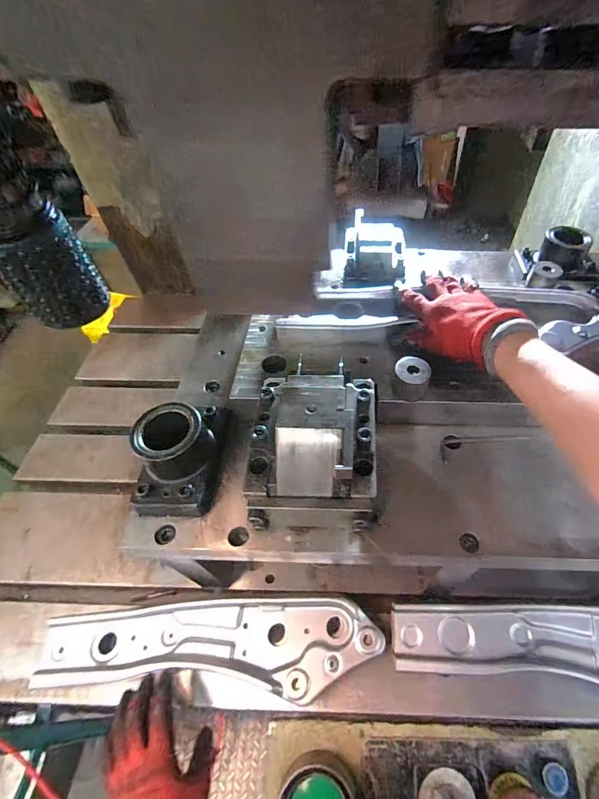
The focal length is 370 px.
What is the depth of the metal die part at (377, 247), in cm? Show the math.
Edge pixels: (361, 209), (361, 286)
Physical span ~ 12.4 cm
Span in the image = 286 - 209 = 77 px
Depth = focal length * physical span / span in the image = 370 * 12.4 / 77 = 59.6 cm
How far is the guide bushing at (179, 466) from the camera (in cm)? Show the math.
Edge pixels: (179, 402), (179, 516)
Physical span ~ 12.5 cm
Span in the image = 516 - 402 = 114 px
Depth = focal length * physical span / span in the image = 370 * 12.5 / 114 = 40.6 cm
